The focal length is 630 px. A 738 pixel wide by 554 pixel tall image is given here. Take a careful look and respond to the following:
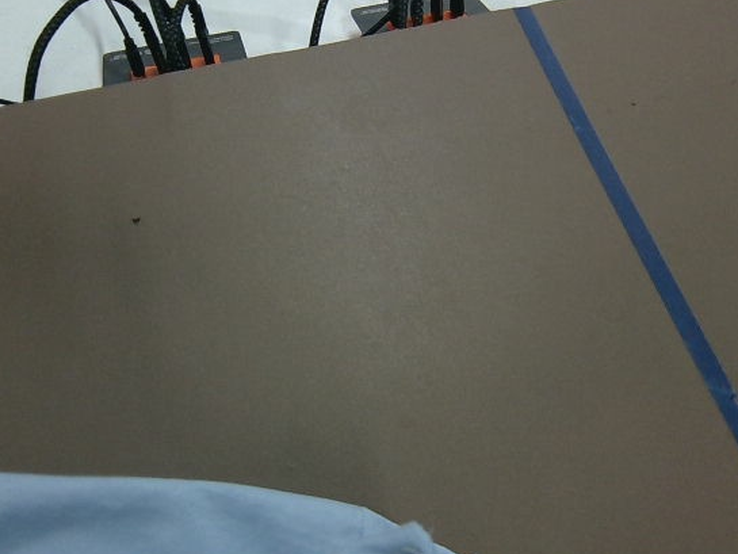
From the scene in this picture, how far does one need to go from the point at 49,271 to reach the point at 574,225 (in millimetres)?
231

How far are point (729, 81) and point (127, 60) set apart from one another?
1.151 ft

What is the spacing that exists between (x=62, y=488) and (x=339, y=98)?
0.209 meters

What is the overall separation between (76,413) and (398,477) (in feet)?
0.409

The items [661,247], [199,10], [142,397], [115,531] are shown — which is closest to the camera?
[115,531]

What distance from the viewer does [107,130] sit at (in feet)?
0.975

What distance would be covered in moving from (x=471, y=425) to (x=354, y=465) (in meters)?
0.048

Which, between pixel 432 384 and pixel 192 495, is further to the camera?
pixel 432 384

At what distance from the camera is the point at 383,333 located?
260 millimetres

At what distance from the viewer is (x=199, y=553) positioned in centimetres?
22.1

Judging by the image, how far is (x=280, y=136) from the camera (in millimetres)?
301

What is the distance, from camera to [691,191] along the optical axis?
0.297 metres

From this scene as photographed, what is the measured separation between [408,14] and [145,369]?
11.41 inches

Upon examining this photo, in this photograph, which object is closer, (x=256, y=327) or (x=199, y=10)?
(x=256, y=327)

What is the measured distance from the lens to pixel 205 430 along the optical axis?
0.788 ft

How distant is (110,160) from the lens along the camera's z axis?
290mm

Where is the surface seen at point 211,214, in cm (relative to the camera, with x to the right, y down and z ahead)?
(-7.0, -2.8, 28.0)

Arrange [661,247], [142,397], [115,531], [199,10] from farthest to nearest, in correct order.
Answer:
[199,10], [661,247], [142,397], [115,531]

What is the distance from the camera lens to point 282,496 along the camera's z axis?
0.230 m

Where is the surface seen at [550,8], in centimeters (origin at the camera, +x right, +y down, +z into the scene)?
(10.1, -15.0, 34.6)

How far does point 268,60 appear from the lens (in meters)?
0.321

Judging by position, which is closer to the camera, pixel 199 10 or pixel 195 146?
pixel 195 146

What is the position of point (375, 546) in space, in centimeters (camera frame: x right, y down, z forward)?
(0.2, 8.8, 20.5)
